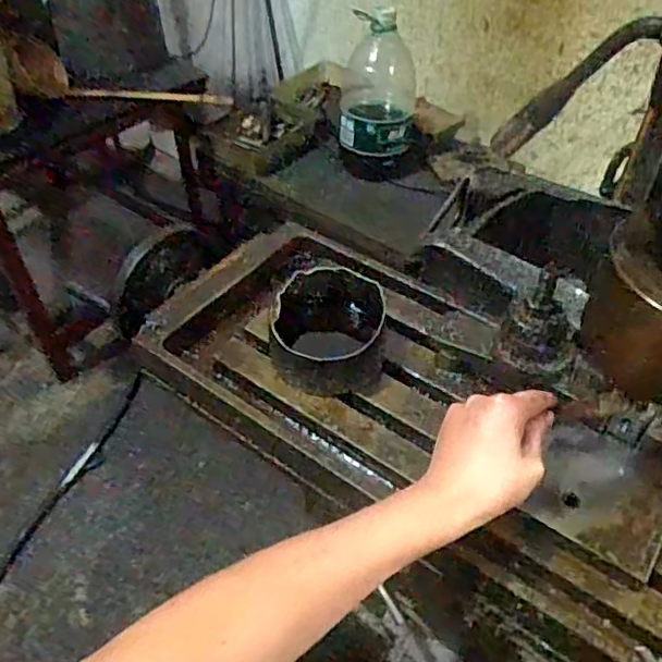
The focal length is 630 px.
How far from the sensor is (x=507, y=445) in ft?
1.330

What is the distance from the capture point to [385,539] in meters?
0.363

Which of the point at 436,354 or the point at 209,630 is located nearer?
the point at 209,630

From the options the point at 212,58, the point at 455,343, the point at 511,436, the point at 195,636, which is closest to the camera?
the point at 195,636

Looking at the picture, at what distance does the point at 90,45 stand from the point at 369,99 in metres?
0.667

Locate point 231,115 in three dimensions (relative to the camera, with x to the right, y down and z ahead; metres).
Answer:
(-0.272, -0.587, 1.728)

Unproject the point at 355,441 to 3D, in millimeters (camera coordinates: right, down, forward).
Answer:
(21, 93, 534)

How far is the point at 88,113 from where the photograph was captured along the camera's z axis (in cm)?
148.8

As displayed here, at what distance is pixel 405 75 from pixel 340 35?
0.693 metres

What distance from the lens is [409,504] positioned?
0.383m

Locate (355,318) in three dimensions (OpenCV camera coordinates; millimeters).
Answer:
(24, -12, 610)

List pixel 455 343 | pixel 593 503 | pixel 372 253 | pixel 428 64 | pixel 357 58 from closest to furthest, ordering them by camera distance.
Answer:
pixel 593 503 → pixel 455 343 → pixel 372 253 → pixel 357 58 → pixel 428 64

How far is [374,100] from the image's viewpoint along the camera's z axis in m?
1.599

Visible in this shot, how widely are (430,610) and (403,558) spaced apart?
0.255 meters

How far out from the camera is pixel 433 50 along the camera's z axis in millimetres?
1807

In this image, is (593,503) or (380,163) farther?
(380,163)

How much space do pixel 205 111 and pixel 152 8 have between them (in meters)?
0.280

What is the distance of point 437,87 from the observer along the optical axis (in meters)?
1.871

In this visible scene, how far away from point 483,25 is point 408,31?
0.742 feet

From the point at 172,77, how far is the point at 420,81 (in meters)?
0.728

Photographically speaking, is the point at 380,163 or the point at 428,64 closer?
the point at 380,163

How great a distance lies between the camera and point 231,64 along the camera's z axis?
84.27 inches

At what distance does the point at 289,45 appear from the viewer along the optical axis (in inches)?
82.33
